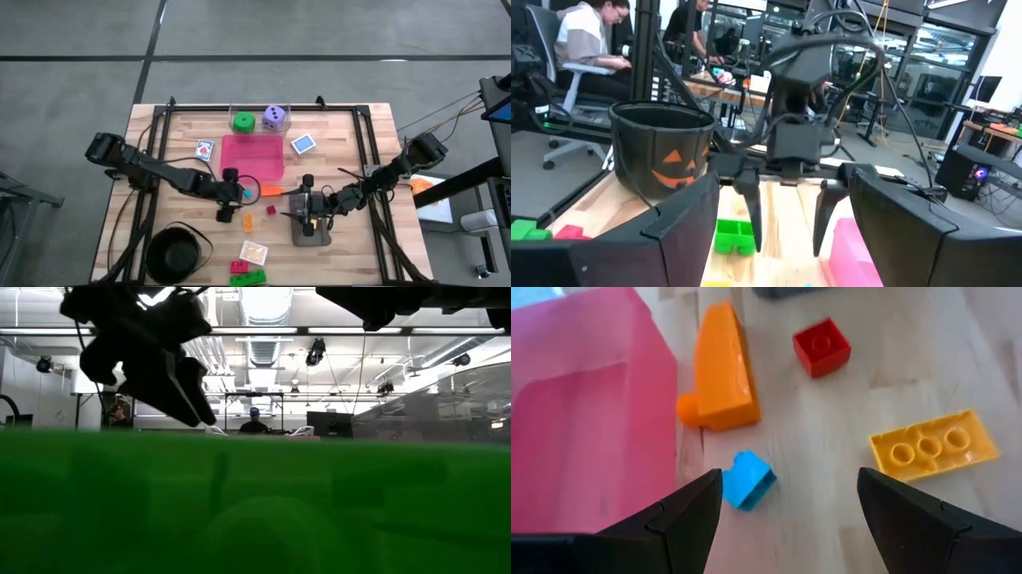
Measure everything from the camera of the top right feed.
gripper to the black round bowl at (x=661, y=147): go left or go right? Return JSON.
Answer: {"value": "left"}
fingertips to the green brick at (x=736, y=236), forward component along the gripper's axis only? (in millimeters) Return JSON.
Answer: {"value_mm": 178}
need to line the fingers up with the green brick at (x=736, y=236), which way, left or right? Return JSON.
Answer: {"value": "left"}
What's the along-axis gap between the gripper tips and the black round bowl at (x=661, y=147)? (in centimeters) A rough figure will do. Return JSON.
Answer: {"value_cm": 25}
